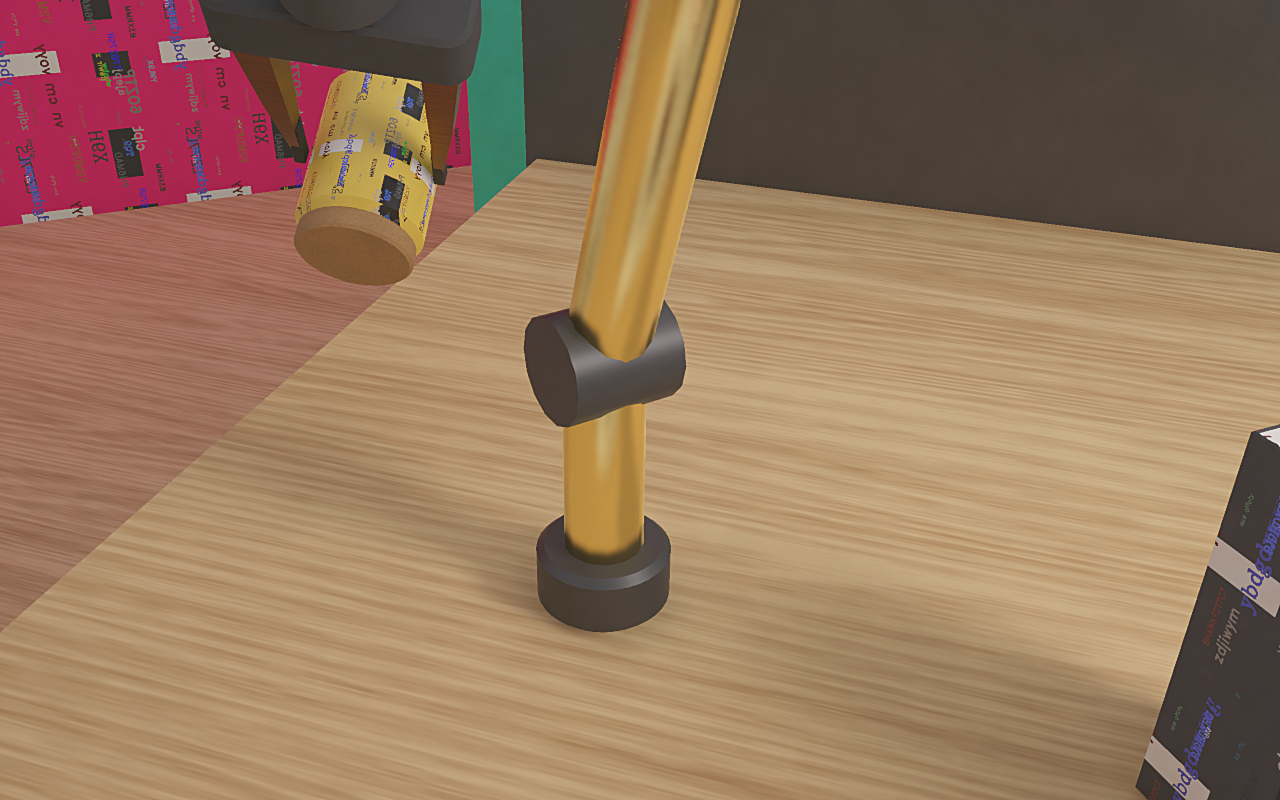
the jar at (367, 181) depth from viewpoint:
75.4cm.
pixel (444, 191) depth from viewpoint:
306.1cm.
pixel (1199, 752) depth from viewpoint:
49.9cm.
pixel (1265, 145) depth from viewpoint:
100.9cm.
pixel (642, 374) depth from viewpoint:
55.7cm.
